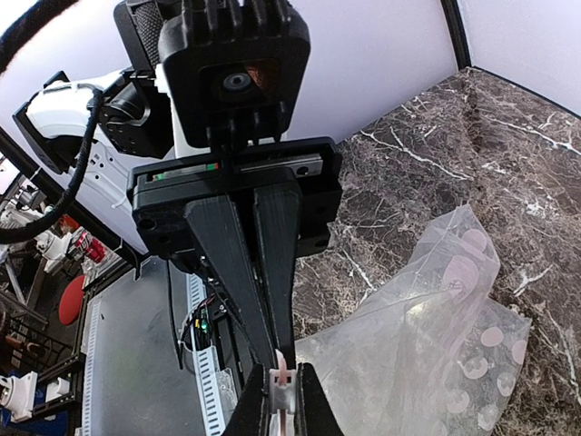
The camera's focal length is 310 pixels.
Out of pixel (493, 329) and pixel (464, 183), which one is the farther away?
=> pixel (464, 183)
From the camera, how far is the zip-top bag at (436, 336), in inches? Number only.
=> 12.6
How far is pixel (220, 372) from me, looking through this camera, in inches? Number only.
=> 17.4
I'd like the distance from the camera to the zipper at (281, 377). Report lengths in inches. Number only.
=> 3.7
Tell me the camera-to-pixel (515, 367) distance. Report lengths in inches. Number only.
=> 9.8
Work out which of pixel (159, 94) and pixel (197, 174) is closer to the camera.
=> pixel (197, 174)
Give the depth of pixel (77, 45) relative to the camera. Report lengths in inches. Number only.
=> 17.4
